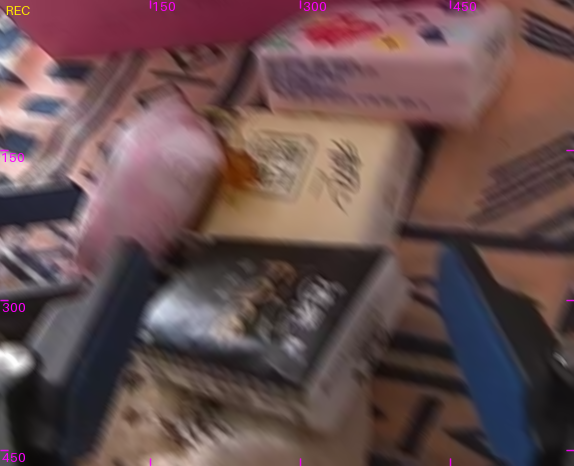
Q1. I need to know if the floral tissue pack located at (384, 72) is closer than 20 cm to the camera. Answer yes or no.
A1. Yes

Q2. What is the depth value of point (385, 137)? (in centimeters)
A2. 15.6 cm

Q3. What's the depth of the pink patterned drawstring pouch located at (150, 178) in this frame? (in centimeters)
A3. 16.3 cm

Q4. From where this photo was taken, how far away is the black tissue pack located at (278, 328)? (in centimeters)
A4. 12.0 cm

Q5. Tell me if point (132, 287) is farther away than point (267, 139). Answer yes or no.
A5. No

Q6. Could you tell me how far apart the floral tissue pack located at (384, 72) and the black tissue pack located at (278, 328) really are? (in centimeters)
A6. 7.7 cm

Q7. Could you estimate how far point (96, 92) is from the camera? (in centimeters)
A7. 28.8 cm

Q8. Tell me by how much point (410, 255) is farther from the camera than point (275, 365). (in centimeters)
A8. 4.7 cm

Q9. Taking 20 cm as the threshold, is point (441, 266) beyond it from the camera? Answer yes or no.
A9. No

